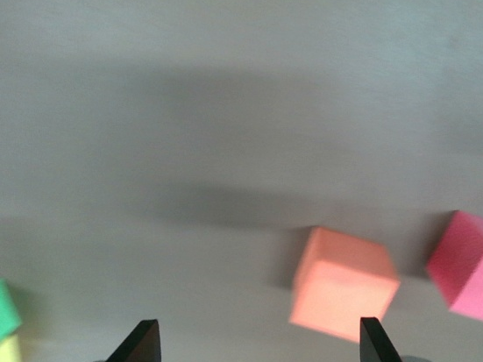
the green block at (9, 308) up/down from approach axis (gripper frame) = 7.7 cm down
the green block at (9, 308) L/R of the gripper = left
